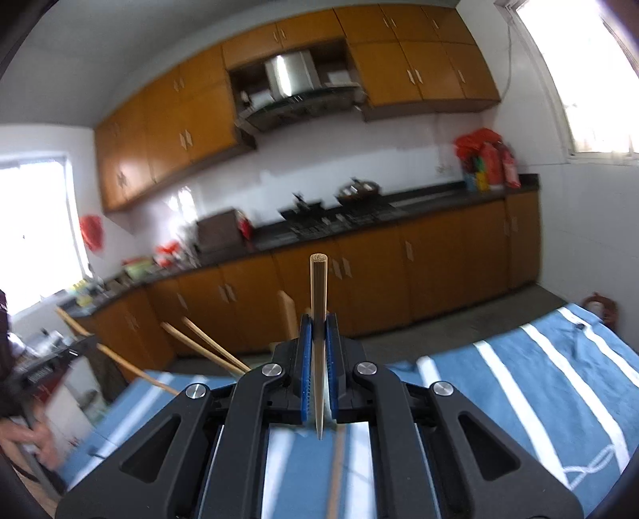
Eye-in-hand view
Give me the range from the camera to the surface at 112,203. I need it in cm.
About 165.6 cm from the camera.
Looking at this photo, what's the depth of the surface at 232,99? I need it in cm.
141.2 cm, roughly.
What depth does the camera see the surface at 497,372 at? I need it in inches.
I'd estimate 12.7 in.
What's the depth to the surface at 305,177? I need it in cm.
Approximately 187.5 cm.
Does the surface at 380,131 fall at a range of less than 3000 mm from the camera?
yes
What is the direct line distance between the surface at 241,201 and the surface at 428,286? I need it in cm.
Around 157.5 cm, point to point.
